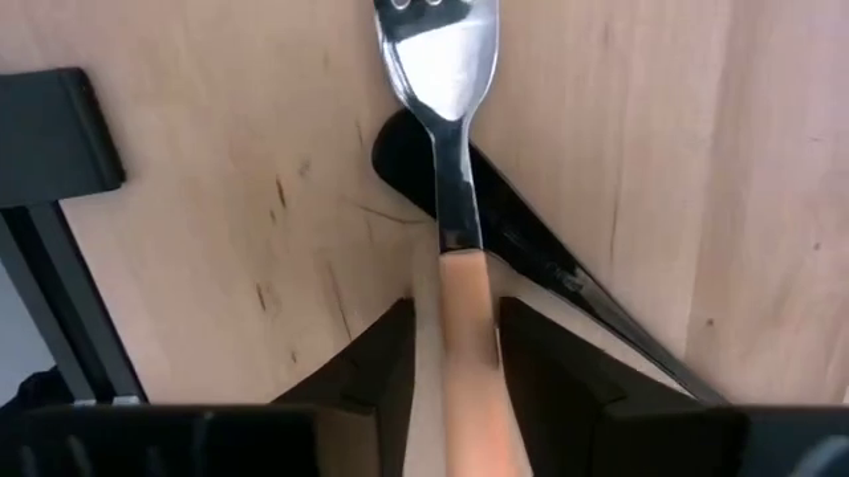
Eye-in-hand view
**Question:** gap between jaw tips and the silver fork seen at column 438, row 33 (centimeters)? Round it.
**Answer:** 7 cm, roughly.

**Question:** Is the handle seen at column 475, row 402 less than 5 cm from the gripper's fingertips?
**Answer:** yep

